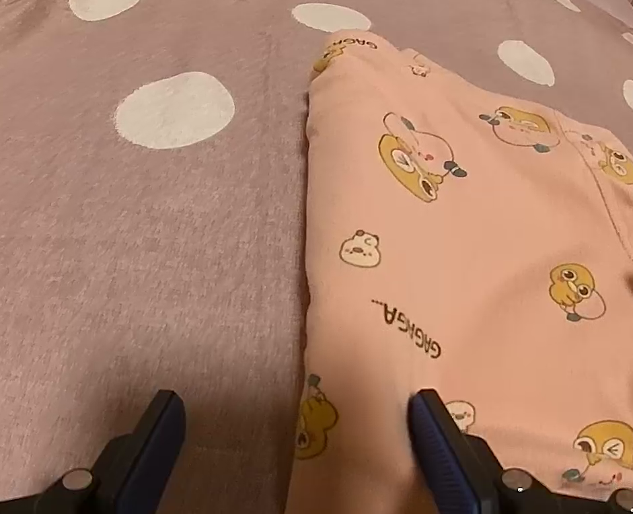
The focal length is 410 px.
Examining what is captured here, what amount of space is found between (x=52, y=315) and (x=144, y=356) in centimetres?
3.9

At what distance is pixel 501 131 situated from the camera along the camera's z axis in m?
0.180

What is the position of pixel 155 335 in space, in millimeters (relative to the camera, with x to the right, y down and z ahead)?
(-53, 25, 126)

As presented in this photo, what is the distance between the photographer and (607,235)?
0.483 feet

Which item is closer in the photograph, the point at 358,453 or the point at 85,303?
the point at 358,453

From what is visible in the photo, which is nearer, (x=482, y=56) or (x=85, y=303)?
(x=85, y=303)

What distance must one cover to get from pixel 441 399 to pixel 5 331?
0.143 m

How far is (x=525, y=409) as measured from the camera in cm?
11.0

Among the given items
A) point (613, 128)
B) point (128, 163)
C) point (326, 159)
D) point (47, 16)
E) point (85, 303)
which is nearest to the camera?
point (85, 303)

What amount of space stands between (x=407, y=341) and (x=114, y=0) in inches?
12.89

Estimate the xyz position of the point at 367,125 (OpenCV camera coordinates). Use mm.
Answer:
(20, -51, 153)

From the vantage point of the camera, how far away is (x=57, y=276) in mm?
131

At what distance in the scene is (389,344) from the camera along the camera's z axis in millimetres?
108

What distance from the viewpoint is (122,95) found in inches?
7.82

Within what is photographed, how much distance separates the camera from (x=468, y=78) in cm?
28.8

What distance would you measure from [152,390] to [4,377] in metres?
0.055

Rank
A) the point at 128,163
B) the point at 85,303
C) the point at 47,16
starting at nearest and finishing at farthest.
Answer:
the point at 85,303
the point at 128,163
the point at 47,16

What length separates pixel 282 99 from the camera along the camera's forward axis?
21.6 centimetres

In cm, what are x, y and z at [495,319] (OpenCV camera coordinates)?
(5.9, 2.0, 12.7)

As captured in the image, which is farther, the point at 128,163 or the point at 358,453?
the point at 128,163

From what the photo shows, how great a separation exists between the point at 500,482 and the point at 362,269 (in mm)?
68

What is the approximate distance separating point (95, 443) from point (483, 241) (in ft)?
0.482

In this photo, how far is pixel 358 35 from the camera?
7.86 inches
